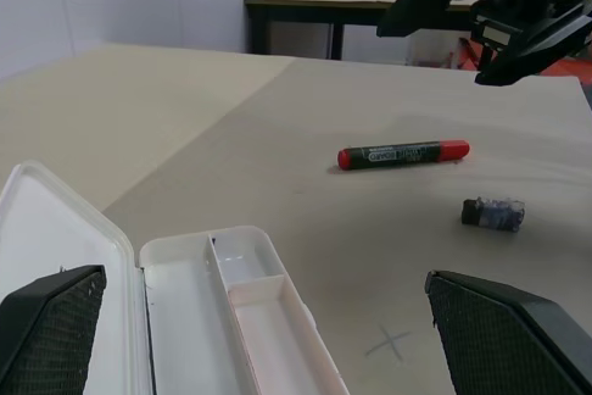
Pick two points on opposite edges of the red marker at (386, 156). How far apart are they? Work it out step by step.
True size ≈ 12.9 cm
Endpoints: (337, 160), (468, 150)
Size in pixels = √((468 - 337)² + (160 - 150)²) = 131 px
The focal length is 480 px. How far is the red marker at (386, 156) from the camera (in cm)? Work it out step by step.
Depth = focal length · true size / size in pixels = 480 · 12.9 / 131 = 47.3 cm
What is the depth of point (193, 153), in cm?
52.0
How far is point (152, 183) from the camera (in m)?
0.461
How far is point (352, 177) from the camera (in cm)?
45.6
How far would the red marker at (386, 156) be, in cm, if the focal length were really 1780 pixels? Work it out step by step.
Depth = focal length · true size / size in pixels = 1780 · 12.9 / 131 = 175.3 cm
